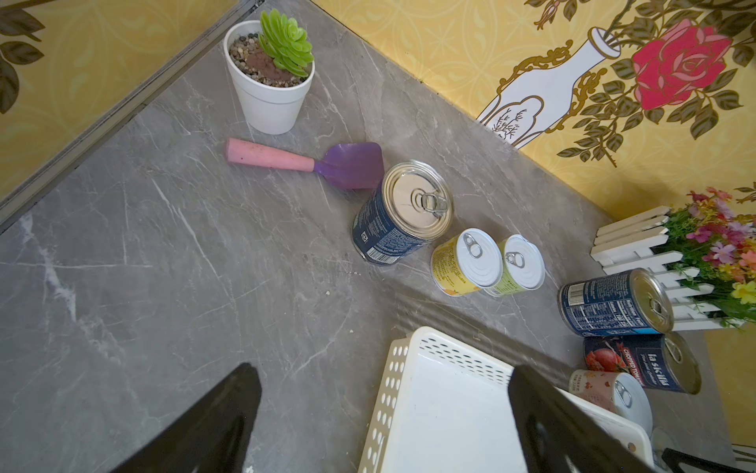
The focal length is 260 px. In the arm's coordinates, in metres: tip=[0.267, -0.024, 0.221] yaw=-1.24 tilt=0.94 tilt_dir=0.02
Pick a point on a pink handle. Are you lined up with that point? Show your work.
Pink handle: at (242, 151)
Spot straight below the gripper: (301, 360)
Gap right in the picture ~ -0.091 m
Gap up in the picture ~ 0.203 m
Picture right, in the arm's axes = (cos(yaw), sin(yaw)) = (cos(-1.24), sin(-1.24)) = (0.325, -0.946)
Picture up, in the arm's axes = (-sin(yaw), cos(yaw)) = (0.946, 0.325)
Move = gap right * picture right + gap up * picture up = -0.091 * (0.325, -0.946) + 0.203 * (0.946, 0.325) = (0.162, 0.152) m
New position = tip + move = (0.267, -0.024) + (0.162, 0.152) = (0.429, 0.128) m
Length of the move = sqrt(0.162**2 + 0.152**2) = 0.222 m
Lined up (within 0.02 m)? 0.222 >= 0.02, so no
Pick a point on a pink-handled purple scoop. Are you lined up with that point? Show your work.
Pink-handled purple scoop: at (350, 166)
Spot straight below the gripper: (301, 360)
Gap right in the picture ~ 0.041 m
Gap up in the picture ~ 0.232 m
Picture right, in the arm's axes = (cos(yaw), sin(yaw)) = (cos(-1.24), sin(-1.24)) = (0.325, -0.946)
Picture up, in the arm's axes = (-sin(yaw), cos(yaw)) = (0.946, 0.325)
Move = gap right * picture right + gap up * picture up = 0.041 * (0.325, -0.946) + 0.232 * (0.946, 0.325) = (0.233, 0.037) m
New position = tip + move = (0.267, -0.024) + (0.233, 0.037) = (0.500, 0.013) m
Length of the move = sqrt(0.233**2 + 0.037**2) = 0.236 m
Lined up (within 0.02 m)? 0.236 >= 0.02, so no
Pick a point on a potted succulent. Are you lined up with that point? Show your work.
Potted succulent: at (269, 48)
Spot straight below the gripper: (301, 360)
Gap right in the picture ~ -0.076 m
Gap up in the picture ~ 0.272 m
Picture right, in the arm's axes = (cos(yaw), sin(yaw)) = (cos(-1.24), sin(-1.24)) = (0.325, -0.946)
Picture up, in the arm's axes = (-sin(yaw), cos(yaw)) = (0.946, 0.325)
Move = gap right * picture right + gap up * picture up = -0.076 * (0.325, -0.946) + 0.272 * (0.946, 0.325) = (0.233, 0.160) m
New position = tip + move = (0.267, -0.024) + (0.233, 0.160) = (0.500, 0.136) m
Length of the move = sqrt(0.233**2 + 0.160**2) = 0.283 m
Lined up (within 0.02 m)? 0.283 >= 0.02, so no
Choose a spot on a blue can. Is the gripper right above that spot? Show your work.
Blue can: at (618, 304)
Spot straight below the gripper: (301, 360)
Gap right in the picture ~ 0.424 m
Gap up in the picture ~ 0.063 m
Picture right, in the arm's axes = (cos(yaw), sin(yaw)) = (cos(-1.24), sin(-1.24)) = (0.325, -0.946)
Picture up, in the arm's axes = (-sin(yaw), cos(yaw)) = (0.946, 0.325)
Move = gap right * picture right + gap up * picture up = 0.424 * (0.325, -0.946) + 0.063 * (0.946, 0.325) = (0.197, -0.381) m
New position = tip + move = (0.267, -0.024) + (0.197, -0.381) = (0.464, -0.405) m
Length of the move = sqrt(0.197**2 + (-0.381)**2) = 0.429 m
Lined up (within 0.02 m)? 0.429 >= 0.02, so no
